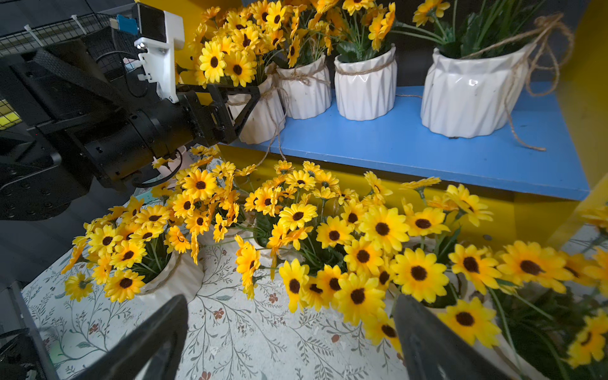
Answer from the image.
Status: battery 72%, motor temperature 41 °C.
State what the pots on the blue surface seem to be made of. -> They seem to be made of glazed white ceramic.
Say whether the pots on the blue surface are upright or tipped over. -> upright
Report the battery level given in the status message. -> 72%
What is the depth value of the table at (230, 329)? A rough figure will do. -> about 311 mm
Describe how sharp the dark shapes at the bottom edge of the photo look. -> blurry, out of focus
